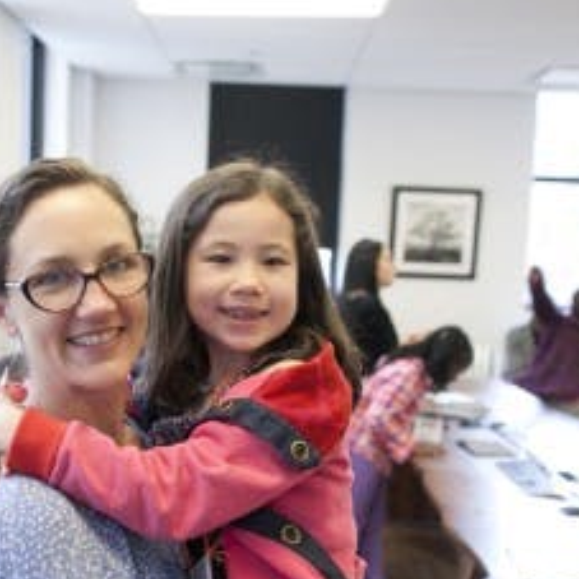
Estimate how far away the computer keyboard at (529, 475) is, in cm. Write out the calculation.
Edges: (509, 458), (558, 500)
True size ~ 28.4 cm
Apparent size = sqrt((558 - 509)**2 + (500 - 458)**2) = 65 px
Focal length ~ 810 px
Distance from the camera = focal length * true size / apparent size = 810 * 28.4 / 65 = 353.9 cm
